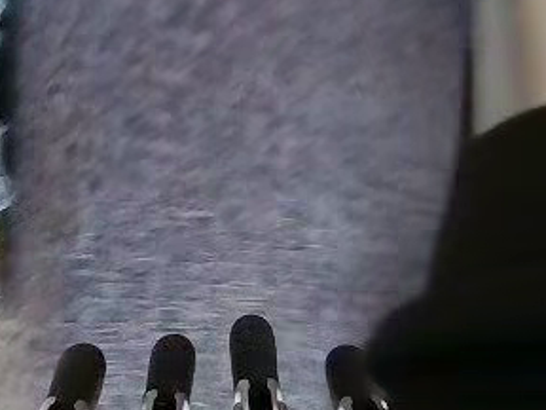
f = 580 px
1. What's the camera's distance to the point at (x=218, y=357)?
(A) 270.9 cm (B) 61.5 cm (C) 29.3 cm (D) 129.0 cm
(C)
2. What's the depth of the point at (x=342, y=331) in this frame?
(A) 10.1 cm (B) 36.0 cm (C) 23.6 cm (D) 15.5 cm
(B)
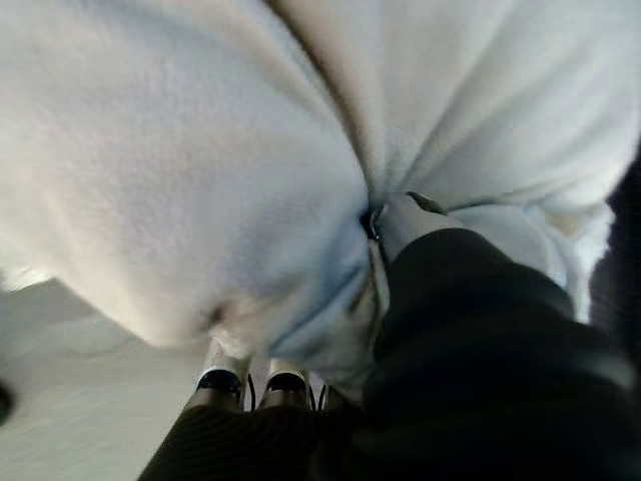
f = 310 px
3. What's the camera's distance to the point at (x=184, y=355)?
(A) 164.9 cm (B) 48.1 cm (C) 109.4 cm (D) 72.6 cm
(B)
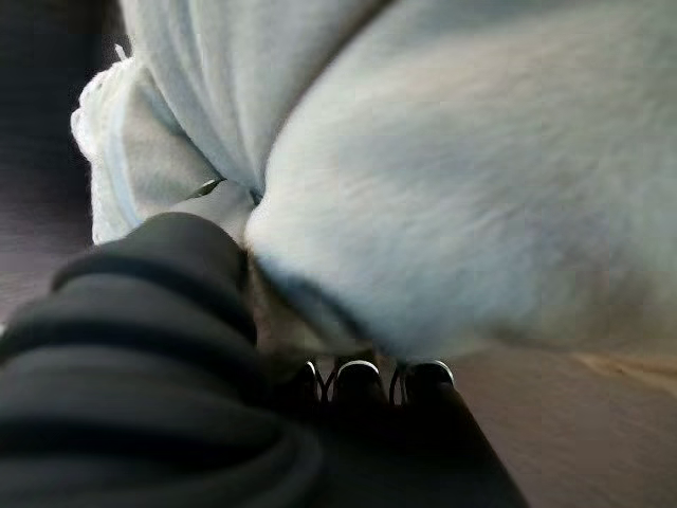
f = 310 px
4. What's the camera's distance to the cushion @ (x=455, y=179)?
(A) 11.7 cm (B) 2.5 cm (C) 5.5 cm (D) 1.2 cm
(C)
